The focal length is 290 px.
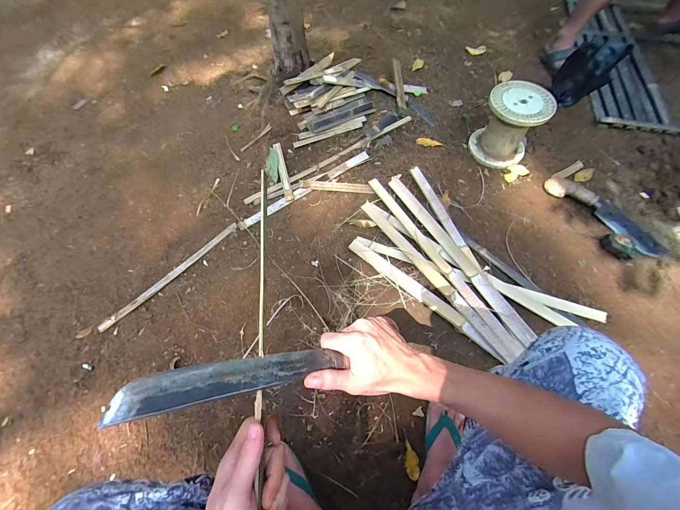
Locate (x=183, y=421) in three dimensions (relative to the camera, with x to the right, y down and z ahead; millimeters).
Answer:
(-382, 407, 708)

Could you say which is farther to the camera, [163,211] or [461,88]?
[461,88]

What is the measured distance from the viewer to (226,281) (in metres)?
0.870

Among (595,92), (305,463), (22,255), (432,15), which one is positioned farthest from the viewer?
(432,15)

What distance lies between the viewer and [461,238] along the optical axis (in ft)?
2.847

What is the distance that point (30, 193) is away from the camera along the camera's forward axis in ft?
3.664

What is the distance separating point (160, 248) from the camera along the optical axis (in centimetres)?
94.1

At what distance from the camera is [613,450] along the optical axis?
269mm

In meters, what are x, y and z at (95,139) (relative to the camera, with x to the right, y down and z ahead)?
(-1.018, -0.482, 1.213)

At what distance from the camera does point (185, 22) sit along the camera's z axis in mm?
1745

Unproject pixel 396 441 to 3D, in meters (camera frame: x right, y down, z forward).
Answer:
(0.130, 0.427, 0.668)

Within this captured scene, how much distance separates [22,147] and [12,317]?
32.52 inches

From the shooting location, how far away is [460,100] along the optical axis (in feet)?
4.185

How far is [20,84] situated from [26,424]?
1.671 metres

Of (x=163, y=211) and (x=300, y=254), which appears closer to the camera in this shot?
(x=300, y=254)

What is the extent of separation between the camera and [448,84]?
4.388 feet

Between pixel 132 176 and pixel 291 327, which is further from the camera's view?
pixel 132 176

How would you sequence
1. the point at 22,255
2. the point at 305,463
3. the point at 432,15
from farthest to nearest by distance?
the point at 432,15
the point at 22,255
the point at 305,463

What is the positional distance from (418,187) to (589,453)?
0.804 metres

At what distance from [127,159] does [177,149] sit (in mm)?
209

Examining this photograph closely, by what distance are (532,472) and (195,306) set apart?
2.700 feet

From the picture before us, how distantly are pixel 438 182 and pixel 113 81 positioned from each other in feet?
5.318

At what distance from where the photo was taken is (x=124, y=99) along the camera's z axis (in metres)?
1.346
